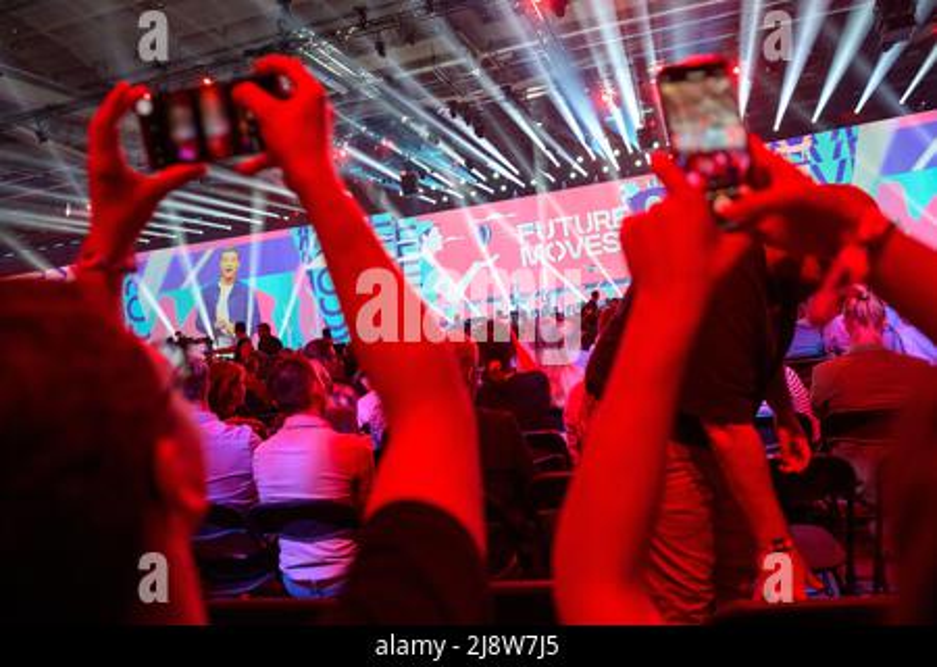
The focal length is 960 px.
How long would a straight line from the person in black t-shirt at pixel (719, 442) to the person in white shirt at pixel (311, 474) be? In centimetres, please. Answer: 180.7
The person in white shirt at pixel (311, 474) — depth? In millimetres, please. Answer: 3557
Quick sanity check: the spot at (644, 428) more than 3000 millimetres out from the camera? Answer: no
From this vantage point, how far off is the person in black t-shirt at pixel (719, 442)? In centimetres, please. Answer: 220.0
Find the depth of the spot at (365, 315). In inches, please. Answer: 48.9
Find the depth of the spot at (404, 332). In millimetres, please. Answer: 1243
